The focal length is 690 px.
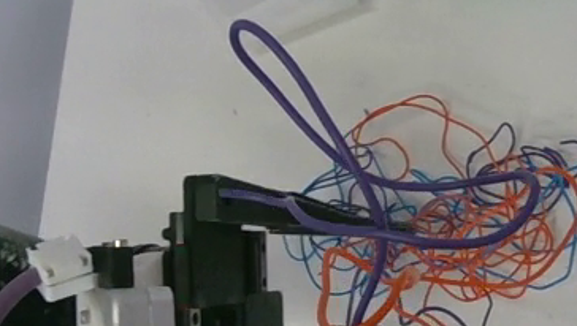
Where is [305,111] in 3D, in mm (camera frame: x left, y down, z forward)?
(-13, -41, 560)

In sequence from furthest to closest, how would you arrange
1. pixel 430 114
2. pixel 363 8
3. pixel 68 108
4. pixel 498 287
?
pixel 68 108 > pixel 363 8 > pixel 430 114 > pixel 498 287

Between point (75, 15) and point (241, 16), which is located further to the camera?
point (75, 15)

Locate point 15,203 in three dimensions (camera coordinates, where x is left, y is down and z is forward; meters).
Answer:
(0.322, 0.050, 0.838)

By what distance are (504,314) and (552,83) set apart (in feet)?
0.49

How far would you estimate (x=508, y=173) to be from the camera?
43.0 cm

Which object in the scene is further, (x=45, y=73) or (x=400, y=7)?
(x=45, y=73)

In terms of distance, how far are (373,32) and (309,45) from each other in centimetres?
6.2

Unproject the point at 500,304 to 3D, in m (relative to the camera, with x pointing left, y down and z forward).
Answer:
(-0.137, 0.091, 0.427)

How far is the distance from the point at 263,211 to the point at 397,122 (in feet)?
0.64

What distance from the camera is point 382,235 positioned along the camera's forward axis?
1.117ft

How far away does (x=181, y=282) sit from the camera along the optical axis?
308 millimetres

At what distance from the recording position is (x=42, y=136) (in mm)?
850

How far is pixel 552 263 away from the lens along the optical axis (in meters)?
0.41

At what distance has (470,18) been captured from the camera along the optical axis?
1.540 ft

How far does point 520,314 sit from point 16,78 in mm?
640

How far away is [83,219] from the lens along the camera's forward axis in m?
0.75

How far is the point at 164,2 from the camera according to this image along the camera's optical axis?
2.281 feet

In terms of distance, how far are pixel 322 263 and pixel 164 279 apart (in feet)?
0.78

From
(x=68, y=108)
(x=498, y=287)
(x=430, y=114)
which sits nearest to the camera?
(x=498, y=287)

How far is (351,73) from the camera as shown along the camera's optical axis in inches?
21.00

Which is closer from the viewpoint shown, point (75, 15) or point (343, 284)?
point (343, 284)

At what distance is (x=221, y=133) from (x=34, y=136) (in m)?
0.33
